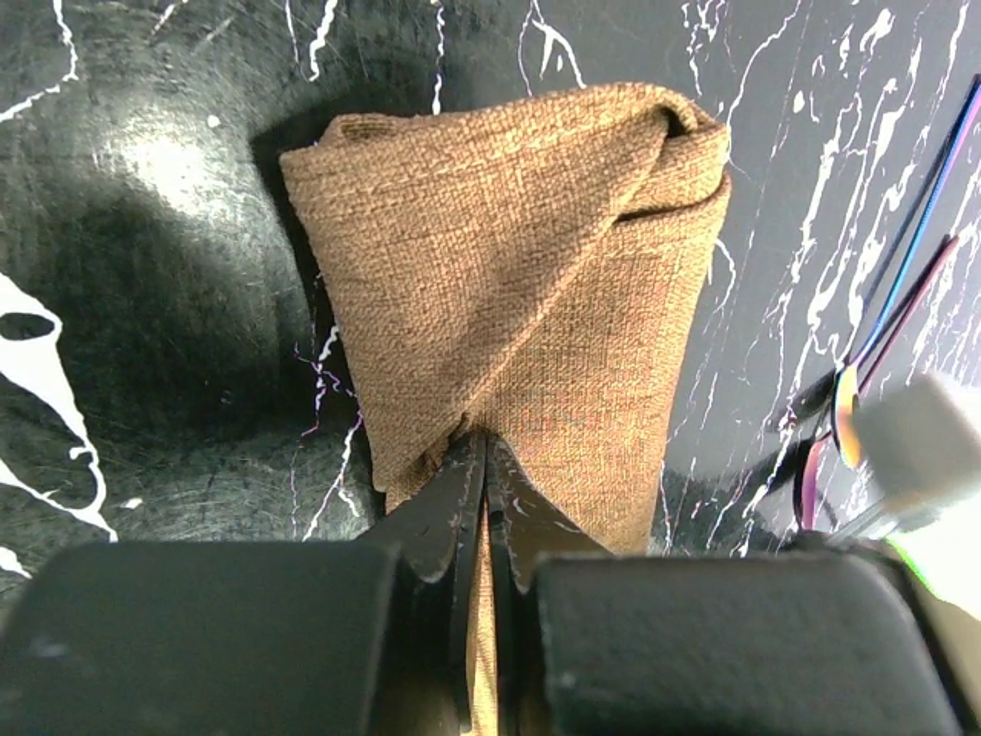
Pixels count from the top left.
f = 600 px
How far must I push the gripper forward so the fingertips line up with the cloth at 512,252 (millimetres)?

14 mm from the fingertips.

